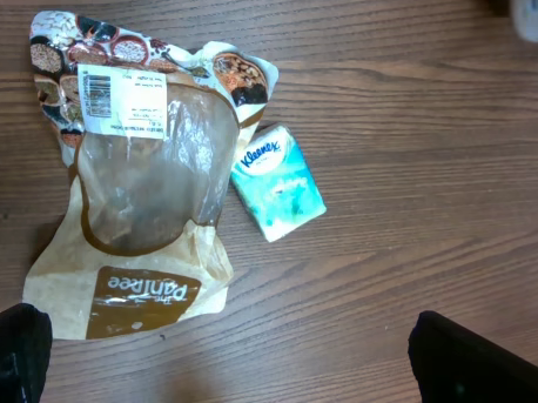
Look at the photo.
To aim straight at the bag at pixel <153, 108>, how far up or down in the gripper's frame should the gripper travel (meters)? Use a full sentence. The TCP, moving up or down in the tool frame to center on the bag at pixel <153, 108>, needs to go 0.02 m up.
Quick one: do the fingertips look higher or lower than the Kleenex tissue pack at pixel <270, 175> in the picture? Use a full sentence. In the picture, the fingertips appear lower than the Kleenex tissue pack at pixel <270, 175>.
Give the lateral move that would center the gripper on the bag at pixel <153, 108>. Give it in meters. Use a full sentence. Compared with the fingertips, the bag at pixel <153, 108> sits off to the side by 0.04 m left.
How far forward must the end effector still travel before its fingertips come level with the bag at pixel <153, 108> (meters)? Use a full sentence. In the gripper's forward direction, the gap from the tips to the bag at pixel <153, 108> measures 0.15 m.
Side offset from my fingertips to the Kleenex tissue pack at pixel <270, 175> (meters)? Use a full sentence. I need to move sideways to line up with the Kleenex tissue pack at pixel <270, 175>, and the move is 0.03 m right.
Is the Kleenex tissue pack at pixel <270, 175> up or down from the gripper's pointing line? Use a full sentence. In the gripper frame, the vertical direction toward the Kleenex tissue pack at pixel <270, 175> is down.
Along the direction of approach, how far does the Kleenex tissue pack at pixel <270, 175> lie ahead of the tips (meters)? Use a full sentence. The remaining forward travel before the fingers are even with the Kleenex tissue pack at pixel <270, 175> is 0.18 m.
